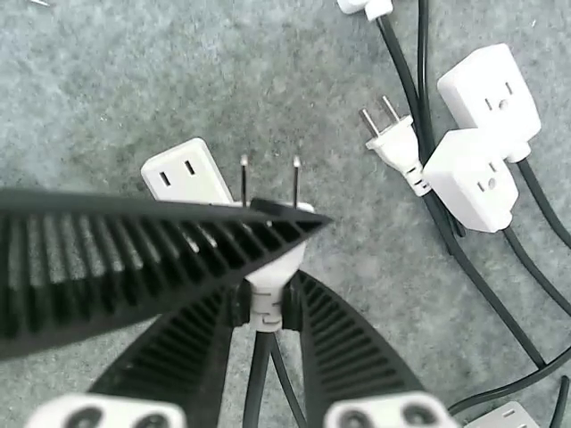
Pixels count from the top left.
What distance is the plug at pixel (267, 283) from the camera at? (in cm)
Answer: 12.7
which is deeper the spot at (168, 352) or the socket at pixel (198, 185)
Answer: socket at pixel (198, 185)
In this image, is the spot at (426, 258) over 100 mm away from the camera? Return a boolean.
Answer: true
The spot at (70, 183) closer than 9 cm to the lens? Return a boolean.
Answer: false
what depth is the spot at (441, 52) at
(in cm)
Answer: 20.6
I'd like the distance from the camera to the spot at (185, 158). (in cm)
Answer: 17.9
